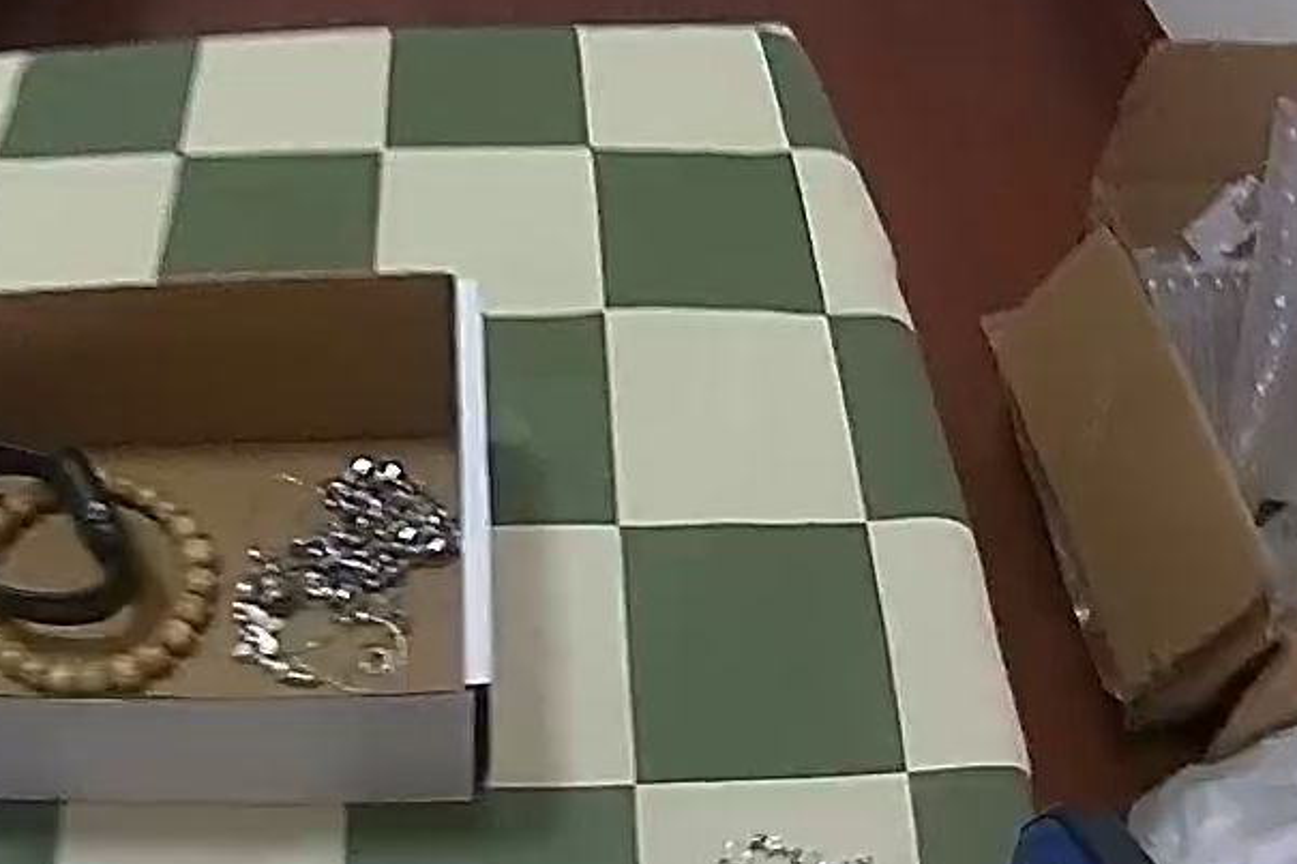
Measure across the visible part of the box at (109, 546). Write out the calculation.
Real size ≈ 13.9 cm
Edge pixels: (106, 290), (113, 800)
Size in pixels = √((113 − 106)² + (800 − 290)²) = 510 px
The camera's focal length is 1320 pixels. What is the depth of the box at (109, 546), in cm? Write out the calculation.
Depth = focal length × real size ÷ size in pixels = 1320 × 13.9 ÷ 510 = 36.0 cm
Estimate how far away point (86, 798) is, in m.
0.337
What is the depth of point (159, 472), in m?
0.401
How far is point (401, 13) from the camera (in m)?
1.253
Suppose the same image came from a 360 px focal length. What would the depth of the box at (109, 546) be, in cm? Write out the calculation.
Depth = focal length × real size ÷ size in pixels = 360 × 13.9 ÷ 510 = 9.8 cm
